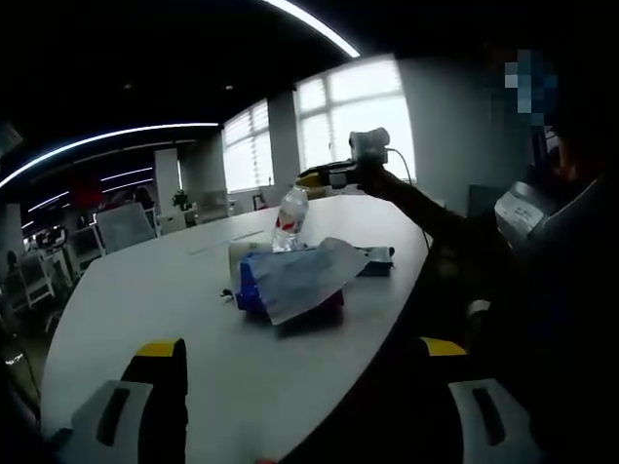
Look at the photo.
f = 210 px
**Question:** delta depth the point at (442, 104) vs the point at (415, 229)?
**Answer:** around 105.8 cm

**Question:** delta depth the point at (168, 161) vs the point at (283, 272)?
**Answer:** around 430.9 cm

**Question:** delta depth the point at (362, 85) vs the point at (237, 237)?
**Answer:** around 155.4 cm

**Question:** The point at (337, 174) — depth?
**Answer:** around 38.0 cm

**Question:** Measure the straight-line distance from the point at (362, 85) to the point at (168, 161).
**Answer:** around 520.9 cm

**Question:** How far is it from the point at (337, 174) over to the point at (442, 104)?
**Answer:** around 236.6 cm

